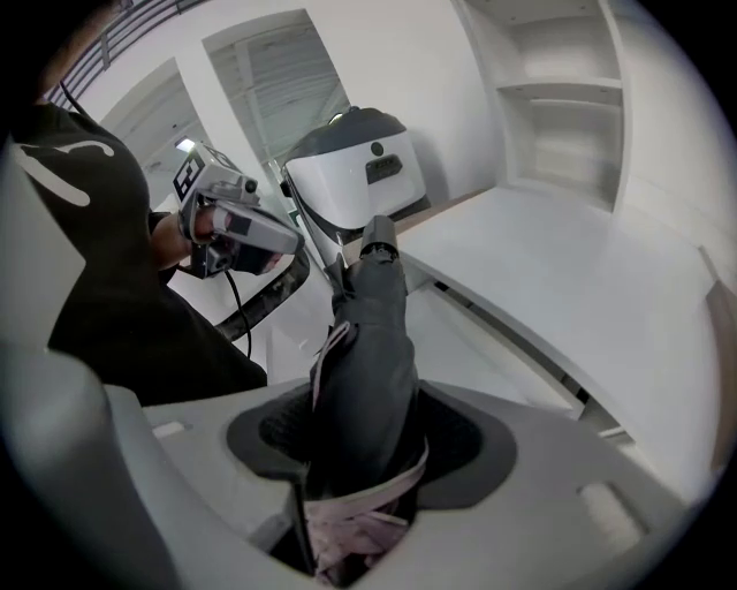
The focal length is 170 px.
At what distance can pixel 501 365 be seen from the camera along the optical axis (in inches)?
9.60

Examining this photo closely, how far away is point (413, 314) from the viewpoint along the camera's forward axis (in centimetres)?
36.9

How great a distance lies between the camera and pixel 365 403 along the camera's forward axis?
0.077m

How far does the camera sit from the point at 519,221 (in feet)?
0.751

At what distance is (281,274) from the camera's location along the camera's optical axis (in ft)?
1.908

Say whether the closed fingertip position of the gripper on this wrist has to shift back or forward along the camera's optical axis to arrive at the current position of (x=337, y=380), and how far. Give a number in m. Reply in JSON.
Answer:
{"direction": "back", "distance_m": 0.022}

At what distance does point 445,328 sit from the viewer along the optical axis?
34.4 cm

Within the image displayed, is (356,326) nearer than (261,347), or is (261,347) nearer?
(356,326)

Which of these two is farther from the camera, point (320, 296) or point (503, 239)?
point (320, 296)

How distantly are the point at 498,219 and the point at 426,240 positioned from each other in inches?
5.51

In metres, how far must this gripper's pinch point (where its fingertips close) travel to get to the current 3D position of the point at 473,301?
0.148

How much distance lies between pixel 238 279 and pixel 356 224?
0.467m

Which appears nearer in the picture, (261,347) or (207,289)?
(207,289)

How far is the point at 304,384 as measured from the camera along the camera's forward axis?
0.091m

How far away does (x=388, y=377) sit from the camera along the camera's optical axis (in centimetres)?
8.6

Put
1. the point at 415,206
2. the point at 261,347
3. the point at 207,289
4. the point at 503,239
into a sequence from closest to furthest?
the point at 503,239 < the point at 207,289 < the point at 261,347 < the point at 415,206

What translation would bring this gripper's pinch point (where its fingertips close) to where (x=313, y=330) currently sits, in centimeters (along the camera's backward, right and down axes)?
(-58.3, -22.2, 9.7)

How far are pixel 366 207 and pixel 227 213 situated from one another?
1.868 ft

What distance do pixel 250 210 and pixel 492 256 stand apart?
0.300 metres

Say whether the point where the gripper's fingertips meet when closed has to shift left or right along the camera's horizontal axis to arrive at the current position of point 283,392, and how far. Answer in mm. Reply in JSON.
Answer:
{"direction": "left", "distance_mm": 38}

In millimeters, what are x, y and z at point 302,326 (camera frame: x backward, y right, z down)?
(-657, -265, 131)

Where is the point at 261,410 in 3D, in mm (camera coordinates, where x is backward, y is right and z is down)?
(-61, -47, 51)

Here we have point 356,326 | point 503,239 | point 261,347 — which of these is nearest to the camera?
point 356,326

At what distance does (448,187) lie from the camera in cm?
76.7

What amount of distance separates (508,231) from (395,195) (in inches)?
21.48

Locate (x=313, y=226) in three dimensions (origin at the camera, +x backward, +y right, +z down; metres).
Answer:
(-0.708, -0.241, -0.292)

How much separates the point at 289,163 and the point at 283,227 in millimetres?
648
